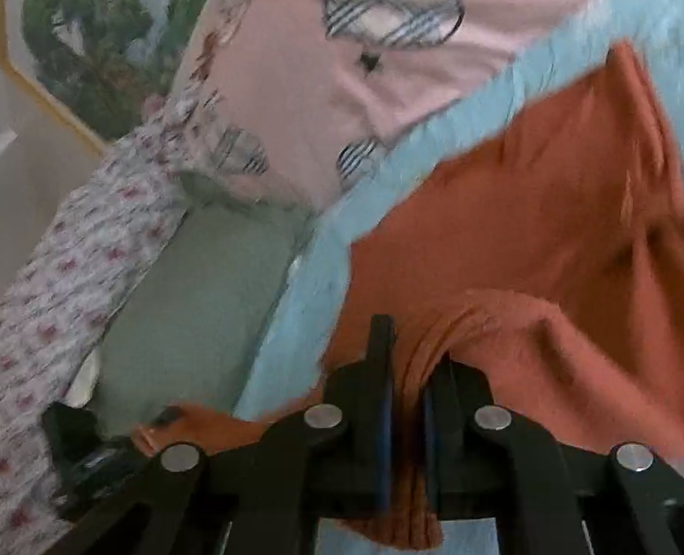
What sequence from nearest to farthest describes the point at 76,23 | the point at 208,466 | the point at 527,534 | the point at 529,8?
1. the point at 527,534
2. the point at 208,466
3. the point at 529,8
4. the point at 76,23

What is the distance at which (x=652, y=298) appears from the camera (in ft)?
0.677

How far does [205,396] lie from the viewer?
0.809 metres

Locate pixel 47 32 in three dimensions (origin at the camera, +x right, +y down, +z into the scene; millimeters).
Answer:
(-1088, -799, 1223)

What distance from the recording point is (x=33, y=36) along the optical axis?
49.88 inches

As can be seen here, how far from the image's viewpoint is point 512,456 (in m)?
0.071

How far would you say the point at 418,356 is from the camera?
103 millimetres

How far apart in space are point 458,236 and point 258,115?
19.92 inches

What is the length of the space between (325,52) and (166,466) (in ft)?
2.188

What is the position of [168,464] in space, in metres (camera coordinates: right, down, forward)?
(-0.032, 0.034, 0.074)

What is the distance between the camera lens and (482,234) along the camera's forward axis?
438 millimetres

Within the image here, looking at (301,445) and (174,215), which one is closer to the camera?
(301,445)

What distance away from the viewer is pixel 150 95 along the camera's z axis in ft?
4.201

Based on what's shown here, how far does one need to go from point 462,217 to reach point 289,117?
428 mm

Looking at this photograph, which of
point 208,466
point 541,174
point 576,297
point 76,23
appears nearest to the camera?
point 208,466

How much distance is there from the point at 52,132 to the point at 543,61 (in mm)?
2077

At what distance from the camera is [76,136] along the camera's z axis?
1.675m

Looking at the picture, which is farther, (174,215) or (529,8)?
(174,215)

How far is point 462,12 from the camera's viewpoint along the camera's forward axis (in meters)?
0.499

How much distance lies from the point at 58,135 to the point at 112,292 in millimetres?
1389

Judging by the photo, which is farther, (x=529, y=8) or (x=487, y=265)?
(x=529, y=8)

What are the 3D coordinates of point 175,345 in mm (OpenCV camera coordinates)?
(-312, 133, 819)

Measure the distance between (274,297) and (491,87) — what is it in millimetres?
569
